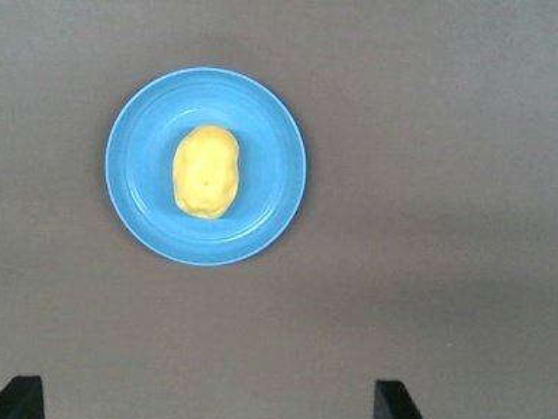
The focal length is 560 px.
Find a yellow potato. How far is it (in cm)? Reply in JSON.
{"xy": [207, 152], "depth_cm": 52.3}
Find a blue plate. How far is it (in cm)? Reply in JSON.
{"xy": [184, 99], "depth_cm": 55.8}
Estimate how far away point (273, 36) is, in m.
0.559
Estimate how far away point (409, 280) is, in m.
0.600
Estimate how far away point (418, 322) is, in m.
0.608
